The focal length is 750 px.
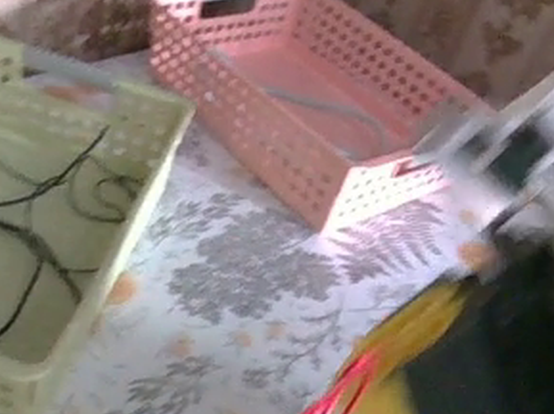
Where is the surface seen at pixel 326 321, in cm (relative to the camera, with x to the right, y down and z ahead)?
(3.6, 8.5, 56.1)

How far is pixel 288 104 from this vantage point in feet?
2.547

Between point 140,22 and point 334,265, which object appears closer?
point 334,265

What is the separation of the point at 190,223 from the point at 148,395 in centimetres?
17.5

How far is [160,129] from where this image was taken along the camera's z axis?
591 millimetres

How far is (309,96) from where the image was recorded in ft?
2.627

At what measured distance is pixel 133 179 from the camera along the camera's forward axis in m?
0.612

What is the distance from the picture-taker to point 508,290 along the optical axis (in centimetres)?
26.5

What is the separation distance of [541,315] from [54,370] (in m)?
0.256

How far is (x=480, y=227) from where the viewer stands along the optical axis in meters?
0.713

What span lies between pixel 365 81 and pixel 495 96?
15.0 cm

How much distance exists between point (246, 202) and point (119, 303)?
0.170m

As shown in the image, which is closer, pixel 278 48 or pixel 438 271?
pixel 438 271

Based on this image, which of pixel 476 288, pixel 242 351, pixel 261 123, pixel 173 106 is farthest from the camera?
pixel 261 123

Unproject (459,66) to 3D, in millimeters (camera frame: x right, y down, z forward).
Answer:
(200, -156, 861)

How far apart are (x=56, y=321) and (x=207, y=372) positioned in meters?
0.106

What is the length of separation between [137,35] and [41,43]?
12.6 centimetres

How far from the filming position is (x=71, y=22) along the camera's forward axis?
74.1 cm

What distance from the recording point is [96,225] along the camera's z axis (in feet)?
1.844

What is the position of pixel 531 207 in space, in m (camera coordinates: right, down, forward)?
(0.084, 0.001, 0.258)

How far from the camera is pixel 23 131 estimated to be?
61.4 cm

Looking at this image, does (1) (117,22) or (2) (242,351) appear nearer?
(2) (242,351)

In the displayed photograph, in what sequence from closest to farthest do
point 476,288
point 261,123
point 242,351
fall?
1. point 476,288
2. point 242,351
3. point 261,123
